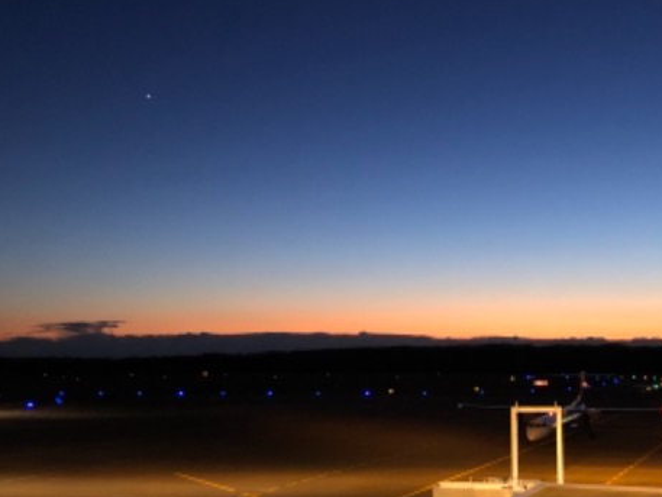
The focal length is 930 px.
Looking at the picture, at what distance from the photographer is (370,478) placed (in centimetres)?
5974

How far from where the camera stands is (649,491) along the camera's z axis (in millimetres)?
25038

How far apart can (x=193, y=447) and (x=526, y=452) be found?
94.3ft

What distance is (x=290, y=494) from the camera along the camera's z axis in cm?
5323

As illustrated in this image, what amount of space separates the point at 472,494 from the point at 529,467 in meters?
43.7

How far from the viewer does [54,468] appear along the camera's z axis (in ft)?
214

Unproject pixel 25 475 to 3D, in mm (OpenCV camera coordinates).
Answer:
(-19816, 14897, 61406)

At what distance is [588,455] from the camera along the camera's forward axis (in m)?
72.7

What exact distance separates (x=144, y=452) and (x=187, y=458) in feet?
18.5

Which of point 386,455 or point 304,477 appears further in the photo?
point 386,455

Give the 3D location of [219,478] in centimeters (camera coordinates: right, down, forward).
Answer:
(-724, 1505, 6025)

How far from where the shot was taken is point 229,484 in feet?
189

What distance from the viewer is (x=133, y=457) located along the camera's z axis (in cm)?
7241

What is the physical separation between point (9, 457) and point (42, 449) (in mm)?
5092

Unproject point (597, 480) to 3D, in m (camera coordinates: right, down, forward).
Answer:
(17.07, 14.89, 57.37)

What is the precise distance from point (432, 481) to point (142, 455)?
2645 cm

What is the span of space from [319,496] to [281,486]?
5.02 m

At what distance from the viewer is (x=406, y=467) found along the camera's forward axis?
6597cm

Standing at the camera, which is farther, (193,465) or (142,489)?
(193,465)

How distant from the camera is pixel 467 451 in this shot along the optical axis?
76.0 metres
